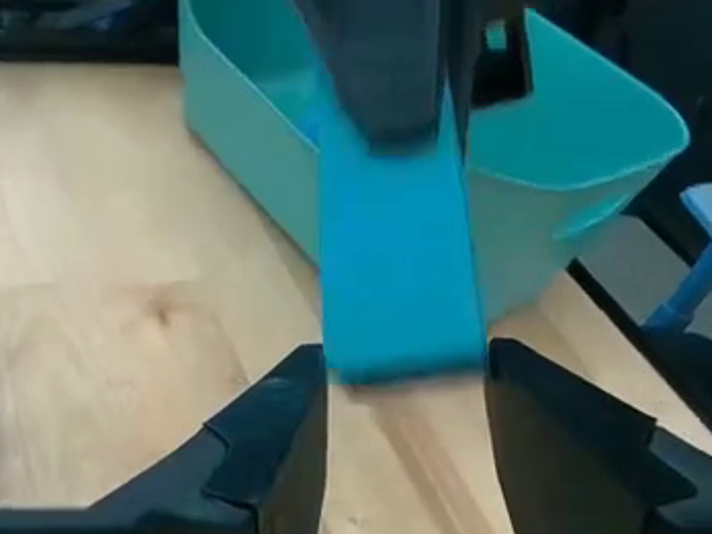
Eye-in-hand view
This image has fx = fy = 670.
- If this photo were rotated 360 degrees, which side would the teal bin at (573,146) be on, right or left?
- right
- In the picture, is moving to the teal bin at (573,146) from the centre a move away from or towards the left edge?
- away from
